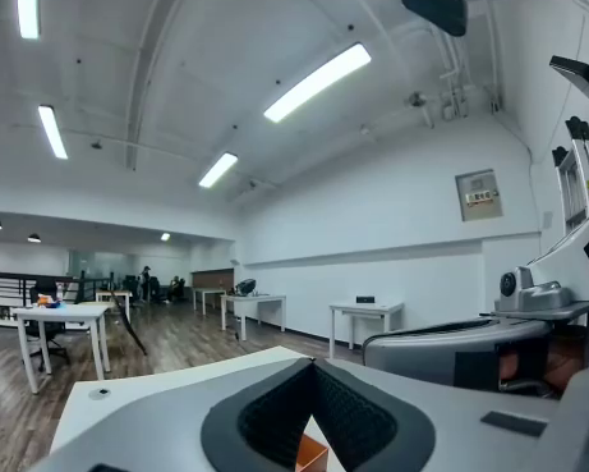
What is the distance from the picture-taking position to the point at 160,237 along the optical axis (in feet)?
16.876

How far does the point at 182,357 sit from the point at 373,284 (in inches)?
108.47

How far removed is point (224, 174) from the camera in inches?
155.85

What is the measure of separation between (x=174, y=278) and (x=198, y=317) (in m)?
1.837

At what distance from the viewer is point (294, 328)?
3321mm

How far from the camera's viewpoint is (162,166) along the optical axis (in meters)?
3.521

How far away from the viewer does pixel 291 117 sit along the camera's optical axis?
2593mm

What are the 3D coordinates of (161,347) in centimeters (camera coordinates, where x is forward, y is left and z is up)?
(227.9, 201.1, -156.7)

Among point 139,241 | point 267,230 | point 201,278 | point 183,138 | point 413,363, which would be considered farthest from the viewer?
point 201,278

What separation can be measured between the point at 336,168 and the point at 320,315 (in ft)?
7.973

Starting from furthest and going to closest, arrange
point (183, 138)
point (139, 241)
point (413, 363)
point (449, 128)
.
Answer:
point (139, 241) > point (183, 138) > point (449, 128) > point (413, 363)

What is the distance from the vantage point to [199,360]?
2036mm

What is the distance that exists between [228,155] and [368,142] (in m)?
2.054

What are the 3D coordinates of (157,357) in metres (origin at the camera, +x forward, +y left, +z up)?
(1.929, 1.815, -1.496)

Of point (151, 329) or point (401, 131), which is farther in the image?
point (151, 329)

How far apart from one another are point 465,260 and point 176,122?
4287mm

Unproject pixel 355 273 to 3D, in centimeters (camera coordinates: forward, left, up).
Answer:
(264.7, -88.1, -52.3)

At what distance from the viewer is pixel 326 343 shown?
2738 millimetres

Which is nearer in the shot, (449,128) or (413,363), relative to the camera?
(413,363)

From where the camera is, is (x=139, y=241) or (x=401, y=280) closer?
(x=401, y=280)

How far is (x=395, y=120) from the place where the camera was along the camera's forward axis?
89.12 inches

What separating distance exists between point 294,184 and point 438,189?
8.171 ft

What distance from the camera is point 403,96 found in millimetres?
1972
